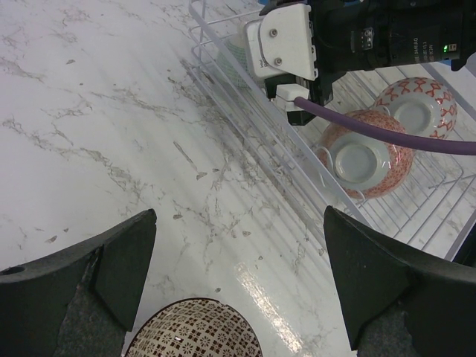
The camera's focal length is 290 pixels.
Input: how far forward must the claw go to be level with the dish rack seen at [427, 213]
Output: 17.5 centimetres forward.
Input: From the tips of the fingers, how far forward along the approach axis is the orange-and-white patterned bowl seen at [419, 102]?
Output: 25.6 centimetres forward.
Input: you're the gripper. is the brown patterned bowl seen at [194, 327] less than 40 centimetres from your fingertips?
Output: yes
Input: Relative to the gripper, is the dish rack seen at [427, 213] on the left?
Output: no
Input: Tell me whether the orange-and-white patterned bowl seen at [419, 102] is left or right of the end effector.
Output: Right for the orange-and-white patterned bowl seen at [419, 102].
